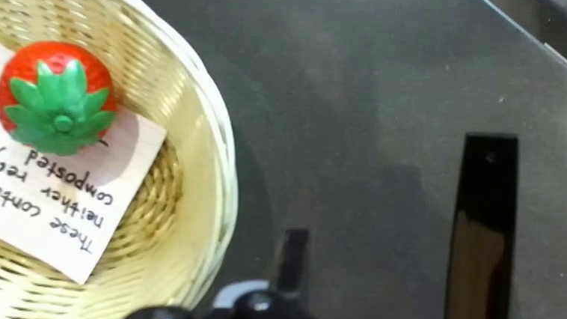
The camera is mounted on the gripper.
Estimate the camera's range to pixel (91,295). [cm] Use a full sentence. The depth of pixel (91,295) is 24.6 centimetres.
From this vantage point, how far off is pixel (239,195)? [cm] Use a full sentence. The depth of pixel (239,195) is 25.4 centimetres.
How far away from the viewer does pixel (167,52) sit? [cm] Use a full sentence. In this image, the depth of pixel (167,52) is roughly 21.7 centimetres.
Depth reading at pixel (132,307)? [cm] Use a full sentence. Pixel (132,307) sits 22.4 centimetres from the camera.
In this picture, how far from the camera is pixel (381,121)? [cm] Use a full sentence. The scene depth at pixel (381,121) is 24.0 centimetres.
